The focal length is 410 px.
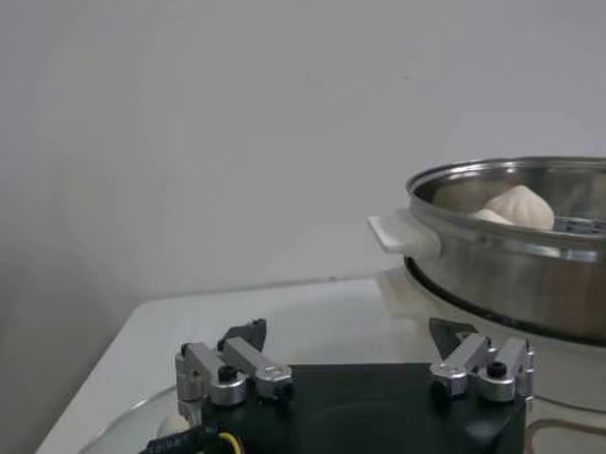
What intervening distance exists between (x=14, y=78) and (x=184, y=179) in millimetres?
268

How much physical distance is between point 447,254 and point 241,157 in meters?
0.417

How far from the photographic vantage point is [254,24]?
591 mm

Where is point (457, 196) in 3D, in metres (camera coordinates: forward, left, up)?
(0.447, -0.173, 0.034)

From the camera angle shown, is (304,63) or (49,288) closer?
(304,63)

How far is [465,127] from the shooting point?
2.118 ft

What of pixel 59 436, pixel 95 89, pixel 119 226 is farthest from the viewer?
pixel 119 226

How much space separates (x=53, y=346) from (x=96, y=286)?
0.141 meters

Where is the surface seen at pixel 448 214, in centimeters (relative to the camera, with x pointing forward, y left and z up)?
(29.7, -10.8, 1.0)

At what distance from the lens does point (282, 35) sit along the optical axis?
0.596 meters

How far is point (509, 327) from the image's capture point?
26.8 centimetres

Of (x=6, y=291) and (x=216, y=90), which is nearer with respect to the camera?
(x=216, y=90)

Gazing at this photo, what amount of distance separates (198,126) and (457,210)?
1.314ft

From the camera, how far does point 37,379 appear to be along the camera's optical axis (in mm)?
739

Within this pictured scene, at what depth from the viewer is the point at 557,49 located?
24.31 inches

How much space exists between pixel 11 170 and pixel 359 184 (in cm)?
53.4

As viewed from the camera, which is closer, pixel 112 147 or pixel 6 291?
pixel 112 147

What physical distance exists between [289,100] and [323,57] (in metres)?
0.081

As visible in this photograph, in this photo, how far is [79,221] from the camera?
0.663m

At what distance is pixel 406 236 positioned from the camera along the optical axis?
323 millimetres

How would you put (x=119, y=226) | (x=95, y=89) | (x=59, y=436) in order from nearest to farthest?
(x=59, y=436) → (x=95, y=89) → (x=119, y=226)

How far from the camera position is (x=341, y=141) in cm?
64.3

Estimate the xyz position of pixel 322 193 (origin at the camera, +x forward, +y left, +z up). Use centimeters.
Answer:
(66.5, -3.3, 5.5)
